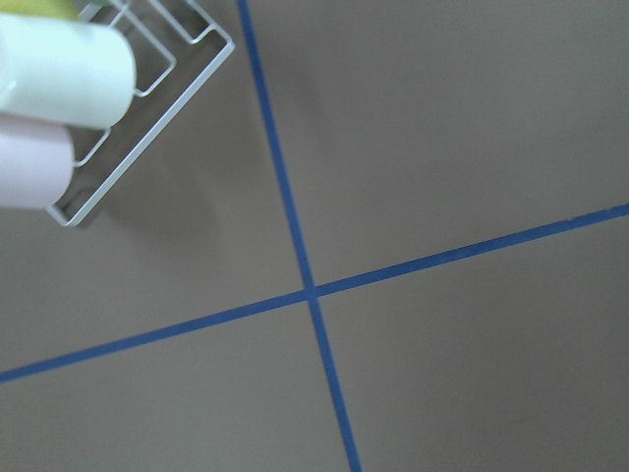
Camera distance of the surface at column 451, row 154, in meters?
about 0.409 m
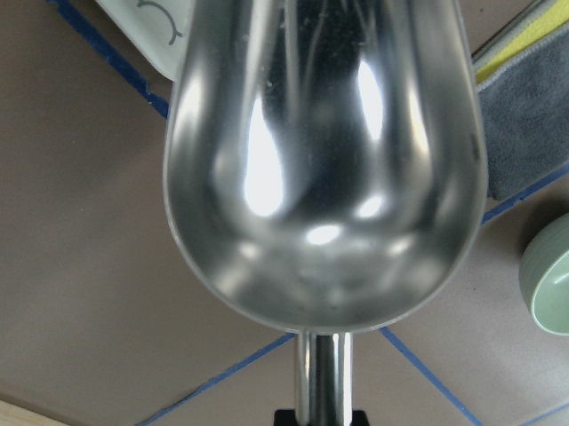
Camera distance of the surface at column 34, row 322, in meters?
about 0.371 m
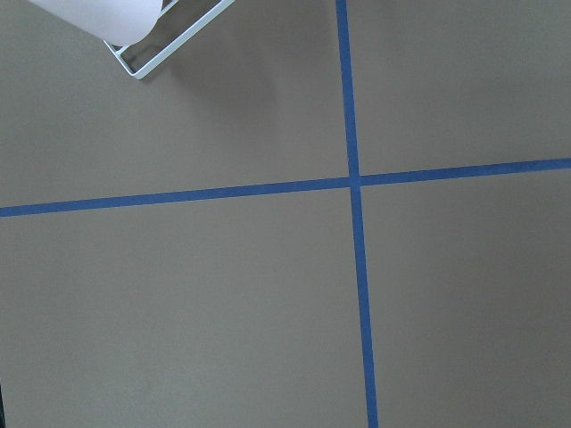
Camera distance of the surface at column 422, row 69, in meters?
about 0.388 m
